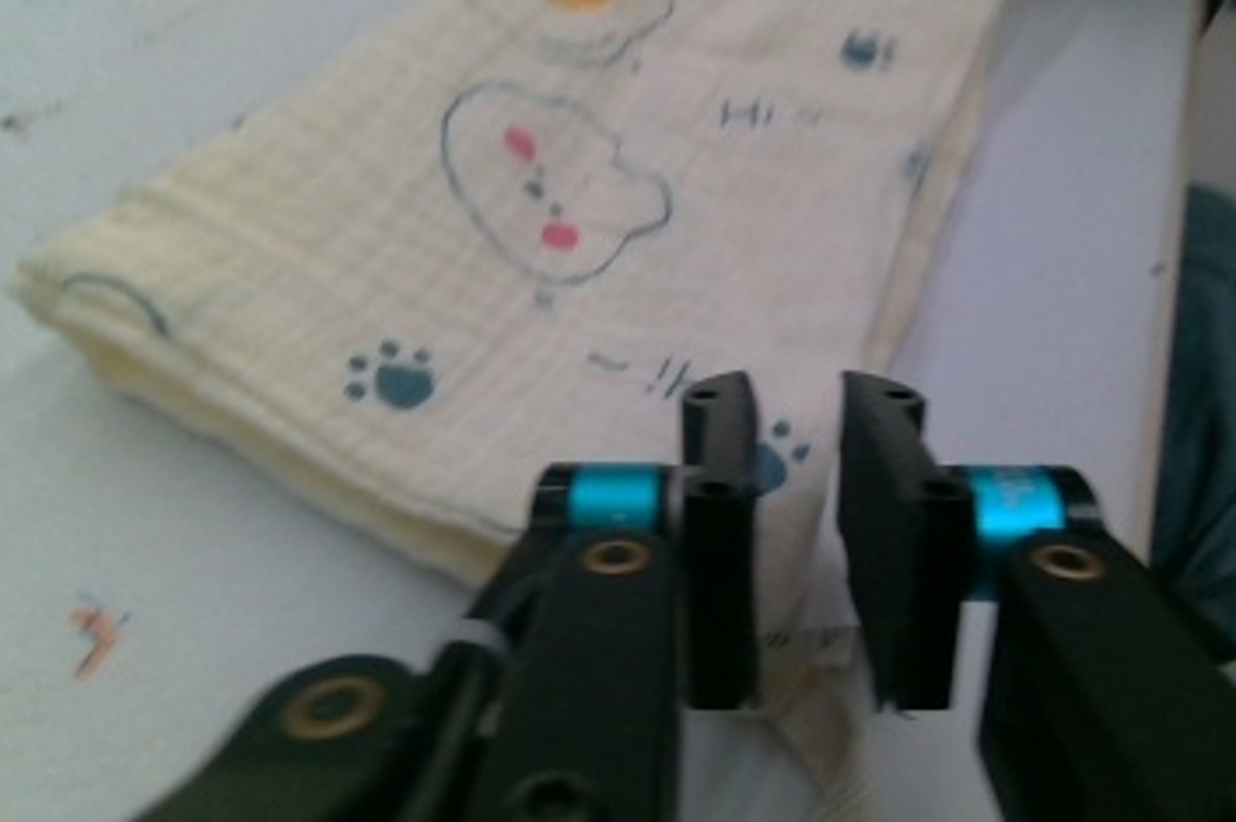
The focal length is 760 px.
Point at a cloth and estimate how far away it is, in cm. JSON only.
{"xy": [589, 201], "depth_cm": 17.5}
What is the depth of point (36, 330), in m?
0.146
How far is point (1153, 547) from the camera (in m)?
0.277
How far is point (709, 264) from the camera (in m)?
0.172
